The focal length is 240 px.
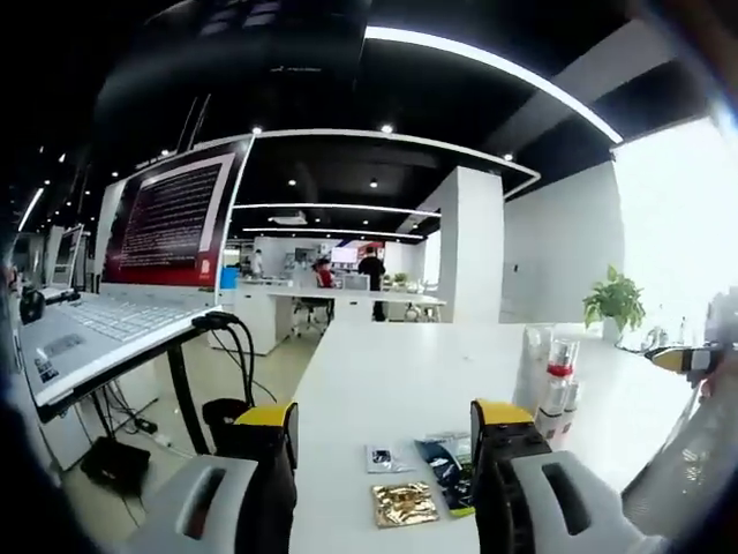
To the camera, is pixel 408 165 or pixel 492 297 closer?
pixel 492 297

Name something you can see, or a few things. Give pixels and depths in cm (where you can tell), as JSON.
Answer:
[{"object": "long white table", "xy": [405, 382], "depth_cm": 52.2}, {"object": "gold sachet", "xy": [405, 503]}, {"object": "laptop", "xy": [126, 277]}, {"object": "small silver sachet", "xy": [384, 458], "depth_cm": 26.3}, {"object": "dark sachet", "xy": [445, 463], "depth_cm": 24.7}, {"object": "potted plant", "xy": [616, 304]}]

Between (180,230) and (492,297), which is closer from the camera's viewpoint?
(180,230)

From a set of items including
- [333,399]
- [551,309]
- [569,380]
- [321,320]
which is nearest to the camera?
[569,380]

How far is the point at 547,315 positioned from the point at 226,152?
11.153 ft

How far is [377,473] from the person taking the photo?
0.769ft

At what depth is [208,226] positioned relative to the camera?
0.24 meters

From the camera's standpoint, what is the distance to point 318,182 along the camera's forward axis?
400.1 cm

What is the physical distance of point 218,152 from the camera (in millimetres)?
258

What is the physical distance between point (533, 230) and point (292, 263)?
14.600 feet

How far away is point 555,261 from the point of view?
2.55 meters

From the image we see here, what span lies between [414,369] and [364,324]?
0.58 m

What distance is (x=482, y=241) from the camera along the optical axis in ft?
9.35

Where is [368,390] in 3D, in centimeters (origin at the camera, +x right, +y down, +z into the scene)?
(-2.5, 20.3, 47.3)

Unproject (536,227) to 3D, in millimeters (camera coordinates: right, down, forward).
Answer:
(2242, -918, 2900)

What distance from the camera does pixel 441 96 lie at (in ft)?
5.70

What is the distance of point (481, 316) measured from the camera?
113.00 inches

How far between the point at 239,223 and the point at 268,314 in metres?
3.43
